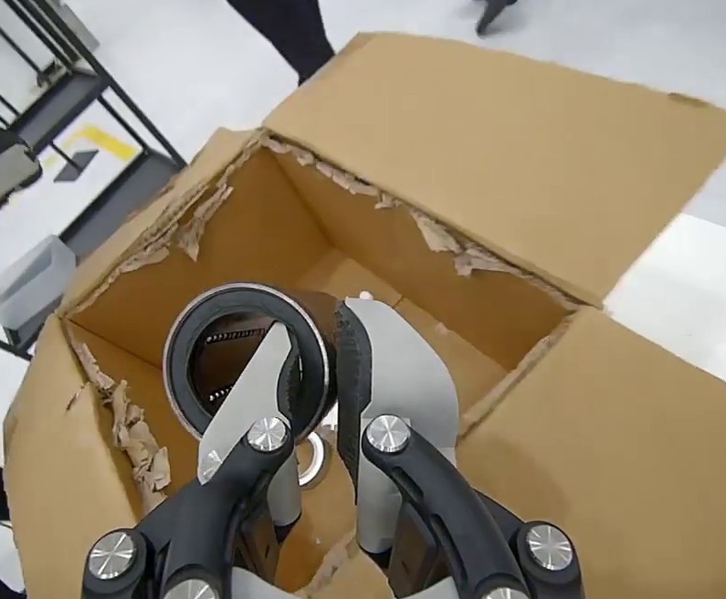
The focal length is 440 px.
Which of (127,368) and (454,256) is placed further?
(127,368)

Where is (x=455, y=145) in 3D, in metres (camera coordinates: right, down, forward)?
(0.050, -0.089, 0.261)

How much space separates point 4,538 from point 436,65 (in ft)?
5.828

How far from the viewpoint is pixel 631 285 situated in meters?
0.349

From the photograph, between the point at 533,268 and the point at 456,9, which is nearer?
the point at 533,268

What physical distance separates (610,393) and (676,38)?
1.684 m

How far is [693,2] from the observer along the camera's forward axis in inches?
54.84

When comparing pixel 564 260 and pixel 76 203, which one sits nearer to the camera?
pixel 564 260

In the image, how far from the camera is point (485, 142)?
25.2cm

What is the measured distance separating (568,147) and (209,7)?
3512mm

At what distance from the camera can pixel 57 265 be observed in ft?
4.152

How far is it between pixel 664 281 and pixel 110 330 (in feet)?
1.491

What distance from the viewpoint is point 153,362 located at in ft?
1.334

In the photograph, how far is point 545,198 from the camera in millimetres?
218

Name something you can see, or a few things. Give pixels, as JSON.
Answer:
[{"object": "dark cylinder", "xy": [217, 364]}]

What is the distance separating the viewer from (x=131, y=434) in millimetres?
271

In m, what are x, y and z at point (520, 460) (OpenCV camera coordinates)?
(0.061, 0.066, 0.173)

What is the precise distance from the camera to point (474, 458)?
0.180 meters
